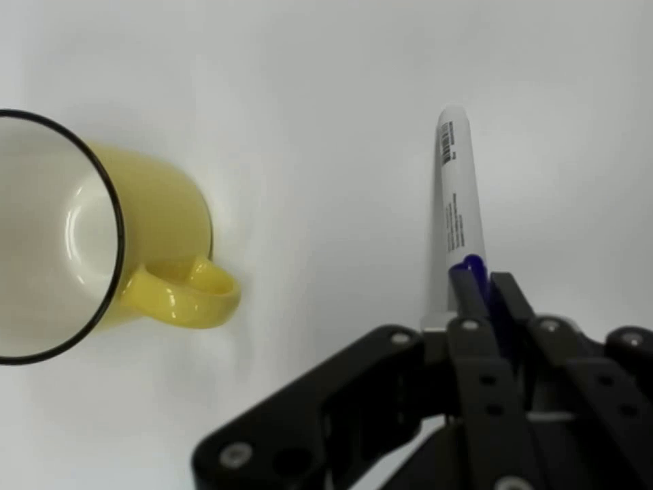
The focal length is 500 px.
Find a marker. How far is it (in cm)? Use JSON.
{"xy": [462, 222], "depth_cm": 19.8}
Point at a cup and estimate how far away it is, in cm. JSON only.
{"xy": [84, 218], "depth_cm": 26.9}
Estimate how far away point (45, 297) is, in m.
0.24
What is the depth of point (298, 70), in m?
0.27
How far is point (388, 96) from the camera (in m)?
0.26
